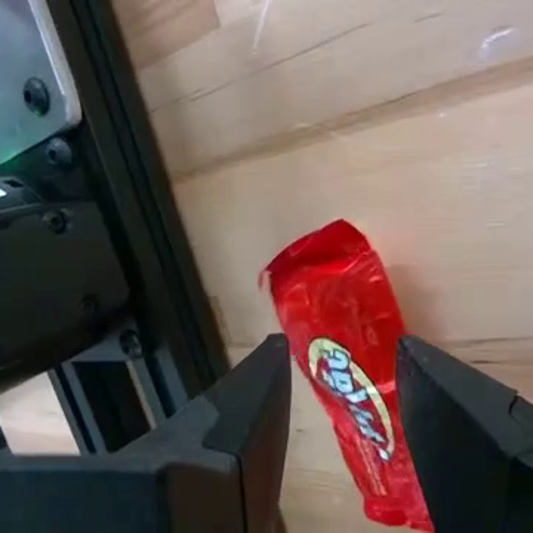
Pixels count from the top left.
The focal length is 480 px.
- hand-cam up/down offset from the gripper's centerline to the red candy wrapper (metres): up: 0.01
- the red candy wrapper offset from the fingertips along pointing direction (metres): 0.01
